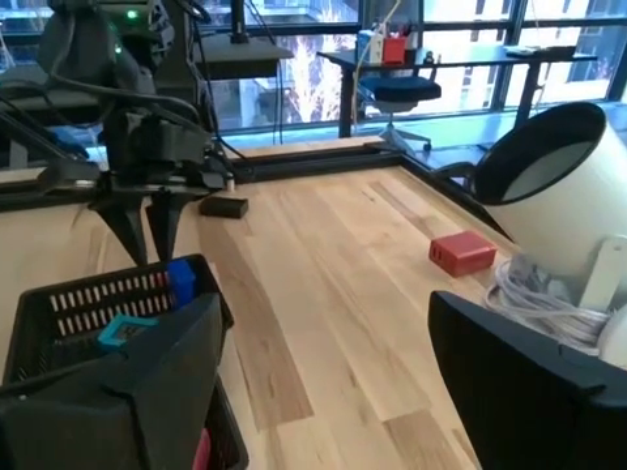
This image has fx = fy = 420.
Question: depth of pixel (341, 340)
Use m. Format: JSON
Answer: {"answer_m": 0.376}

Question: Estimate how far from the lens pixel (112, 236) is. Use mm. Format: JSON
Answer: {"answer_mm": 520}

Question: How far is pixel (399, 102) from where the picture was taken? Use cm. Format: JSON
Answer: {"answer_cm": 291.8}

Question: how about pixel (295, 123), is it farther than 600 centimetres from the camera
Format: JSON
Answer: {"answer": false}

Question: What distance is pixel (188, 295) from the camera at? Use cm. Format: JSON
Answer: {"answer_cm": 35.1}

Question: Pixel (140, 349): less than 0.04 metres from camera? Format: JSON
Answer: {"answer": false}

